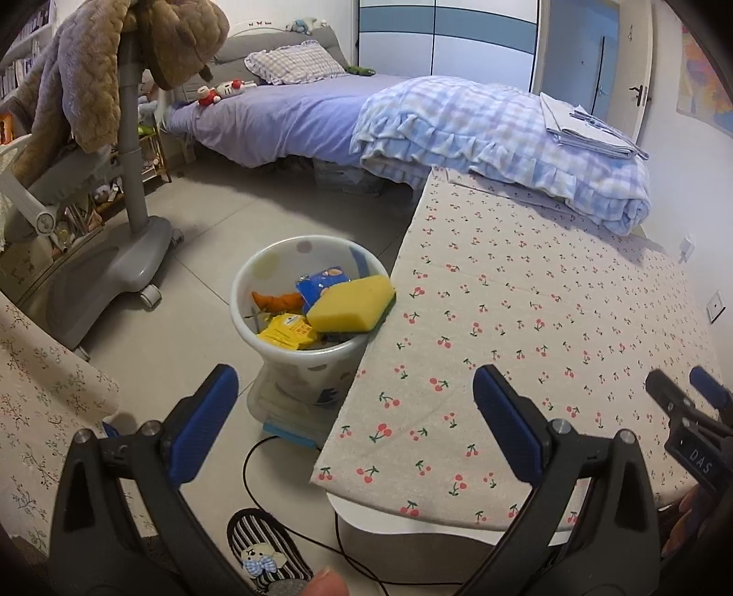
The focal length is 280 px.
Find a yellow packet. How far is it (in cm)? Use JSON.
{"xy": [288, 332], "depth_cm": 32.1}
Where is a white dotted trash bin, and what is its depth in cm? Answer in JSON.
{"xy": [319, 377], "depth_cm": 30.8}
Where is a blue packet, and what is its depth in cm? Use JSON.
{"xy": [314, 284], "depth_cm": 35.9}
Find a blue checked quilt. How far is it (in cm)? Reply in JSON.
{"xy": [462, 125], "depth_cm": 48.6}
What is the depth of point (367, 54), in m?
2.071
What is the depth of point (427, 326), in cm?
27.2
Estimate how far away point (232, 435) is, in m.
0.460
